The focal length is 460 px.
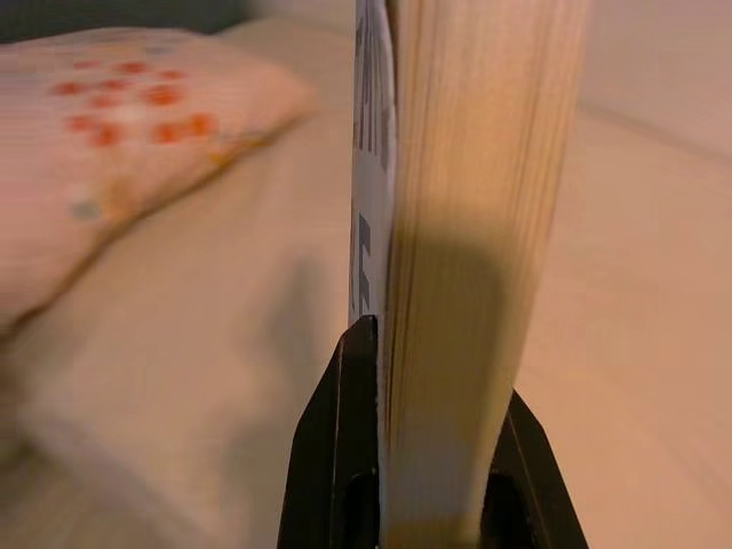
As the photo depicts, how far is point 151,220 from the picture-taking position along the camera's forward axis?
1.946 feet

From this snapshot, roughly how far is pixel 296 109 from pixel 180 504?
0.581 metres

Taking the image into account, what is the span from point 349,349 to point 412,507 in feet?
0.095

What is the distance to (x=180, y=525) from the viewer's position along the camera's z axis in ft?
1.207

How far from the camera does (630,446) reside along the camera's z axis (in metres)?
0.444

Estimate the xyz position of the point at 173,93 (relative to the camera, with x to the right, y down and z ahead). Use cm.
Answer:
(-24.7, -22.6, 59.6)

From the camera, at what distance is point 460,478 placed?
0.207 feet

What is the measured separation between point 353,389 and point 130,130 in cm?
57.7

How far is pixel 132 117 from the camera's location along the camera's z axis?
21.78 inches

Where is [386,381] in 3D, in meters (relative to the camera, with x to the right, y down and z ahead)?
(0.002, 0.015, 0.062)

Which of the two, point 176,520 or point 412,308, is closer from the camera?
point 412,308

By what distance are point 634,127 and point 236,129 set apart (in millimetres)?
683

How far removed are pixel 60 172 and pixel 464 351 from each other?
0.570 metres

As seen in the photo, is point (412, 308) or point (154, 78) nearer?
point (412, 308)

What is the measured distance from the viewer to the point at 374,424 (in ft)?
0.233

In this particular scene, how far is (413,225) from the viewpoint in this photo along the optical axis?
0.057 m

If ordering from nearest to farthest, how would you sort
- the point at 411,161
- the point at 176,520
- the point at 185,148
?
the point at 411,161 → the point at 176,520 → the point at 185,148

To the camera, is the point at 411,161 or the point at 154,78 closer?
the point at 411,161

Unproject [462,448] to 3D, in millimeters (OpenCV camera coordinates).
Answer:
(13, 24, 62)

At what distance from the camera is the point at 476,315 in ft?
0.197

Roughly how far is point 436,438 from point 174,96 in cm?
63.9

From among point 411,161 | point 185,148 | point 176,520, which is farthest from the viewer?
point 185,148

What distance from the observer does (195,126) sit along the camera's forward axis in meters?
0.602
